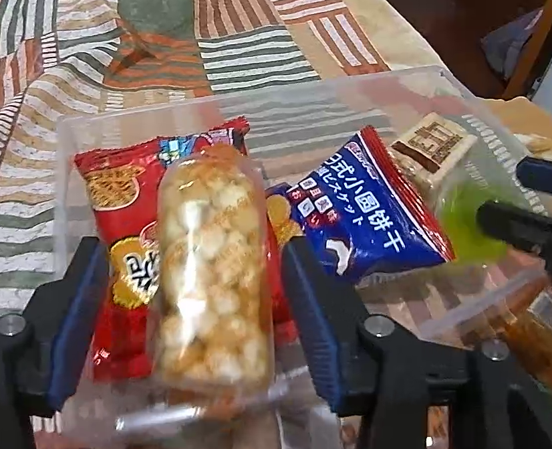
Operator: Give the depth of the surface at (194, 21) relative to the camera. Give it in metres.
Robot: 0.494 metres
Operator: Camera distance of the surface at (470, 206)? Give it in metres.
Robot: 0.204 metres
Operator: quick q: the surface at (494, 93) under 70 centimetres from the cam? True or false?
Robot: False
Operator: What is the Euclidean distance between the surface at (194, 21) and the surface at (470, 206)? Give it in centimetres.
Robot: 44.4 centimetres
